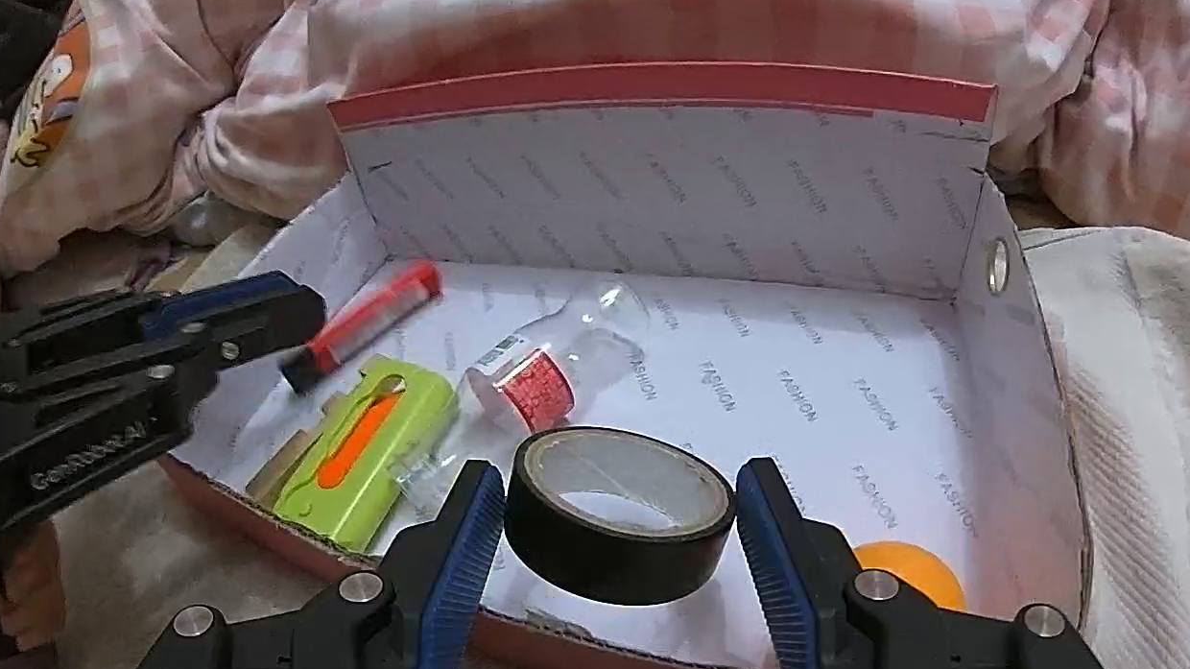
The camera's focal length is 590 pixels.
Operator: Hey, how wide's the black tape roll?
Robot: 4 cm
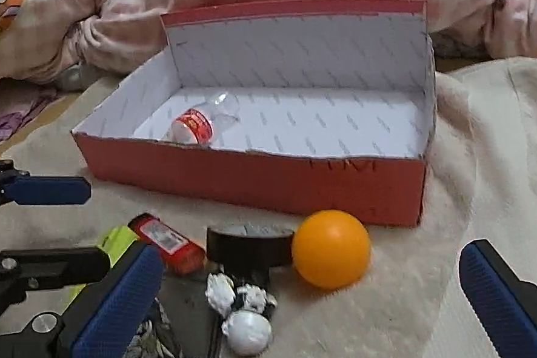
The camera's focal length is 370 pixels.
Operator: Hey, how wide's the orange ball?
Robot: 4 cm
